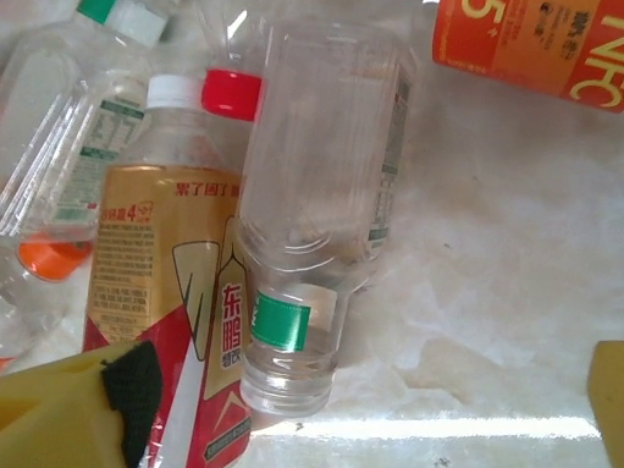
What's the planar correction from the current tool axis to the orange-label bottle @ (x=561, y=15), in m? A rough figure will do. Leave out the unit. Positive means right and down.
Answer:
[0.06, -0.05]
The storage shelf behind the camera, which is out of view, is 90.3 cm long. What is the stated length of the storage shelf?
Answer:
The storage shelf is 90.3 cm long.
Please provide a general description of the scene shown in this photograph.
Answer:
Several plastic bottles, some clear and some with colourful labels, are gathered mainly on the left side of a pale, glossy surface. An orange item with white lettering lies at the upper right. Yellow gripper parts are visible at the lower left and right edges.
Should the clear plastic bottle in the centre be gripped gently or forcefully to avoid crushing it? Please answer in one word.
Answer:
Gently
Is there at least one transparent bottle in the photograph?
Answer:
Yes, there is.
